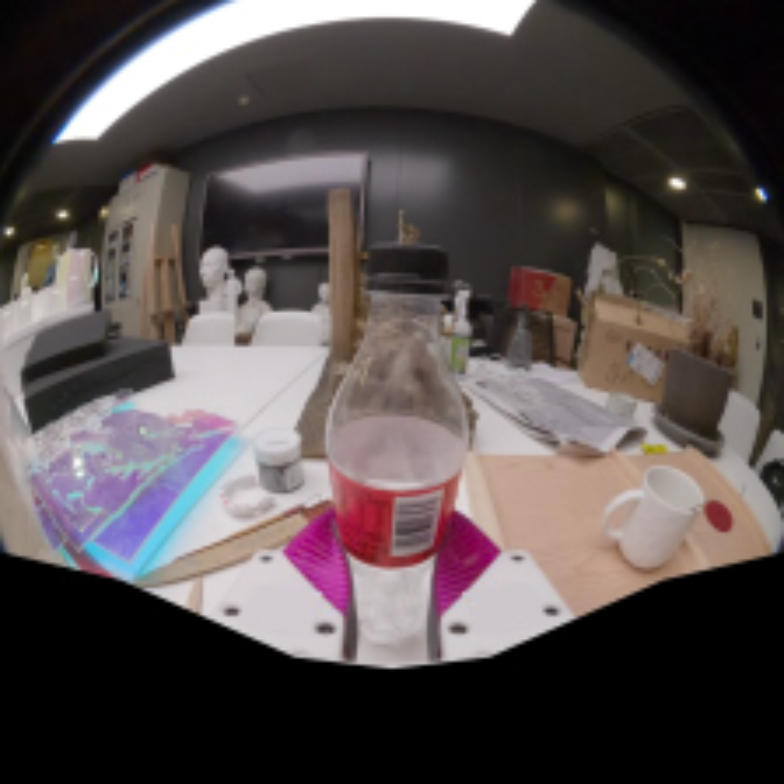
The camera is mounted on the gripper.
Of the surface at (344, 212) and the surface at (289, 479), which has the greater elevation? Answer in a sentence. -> It's the surface at (344, 212).
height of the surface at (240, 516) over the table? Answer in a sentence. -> It's 0 millimeters up.
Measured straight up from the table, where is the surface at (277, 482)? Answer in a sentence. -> It's 15 millimeters up.
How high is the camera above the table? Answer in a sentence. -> The camera is at 224 millimeters.
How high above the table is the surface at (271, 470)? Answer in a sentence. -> It's 31 millimeters up.
